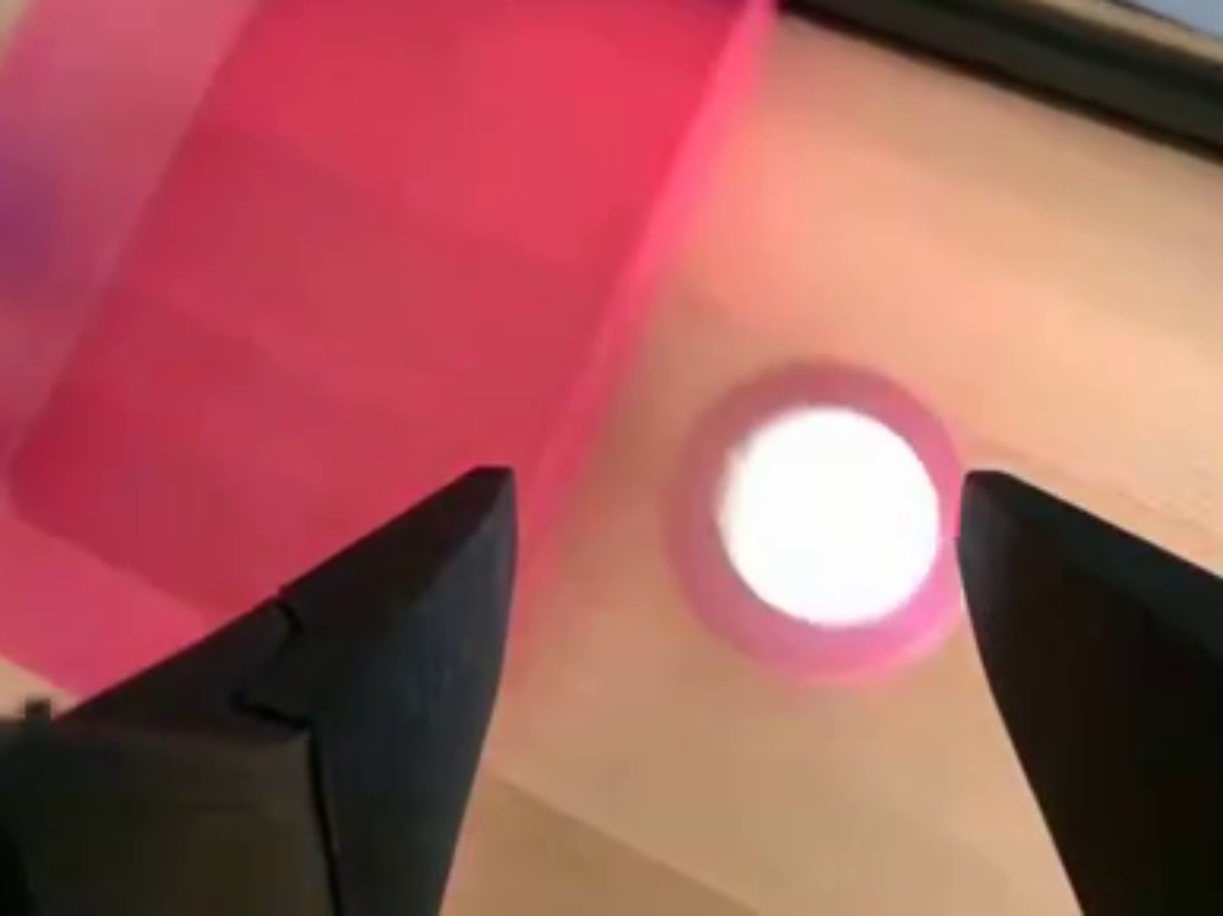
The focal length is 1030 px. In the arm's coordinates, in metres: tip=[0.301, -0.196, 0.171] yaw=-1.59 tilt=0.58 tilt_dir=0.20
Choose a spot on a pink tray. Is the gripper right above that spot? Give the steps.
Pink tray: at (323, 168)
Spot straight below the gripper: (784, 538)
Gap right in the image ≈ -0.142 m
Gap up in the image ≈ 0.116 m
Image right, in the arm's axes = (cos(yaw), sin(yaw)) = (cos(-1.59), sin(-1.59)) = (-0.019, -1.000)
Image up, in the arm's axes = (-sin(yaw), cos(yaw)) = (1.000, -0.019)
Move = gap right × image right + gap up × image up = -0.142 × (-0.019, -1.000) + 0.116 × (1.000, -0.019) = (0.119, 0.140) m
Target = tip + move = (0.301, -0.196) + (0.119, 0.140) = (0.420, -0.056) m
Length of the move = √(0.119² + 0.140²) = 0.184 m
Lined up (within 0.02 m)? 0.184 ≥ 0.02, so no
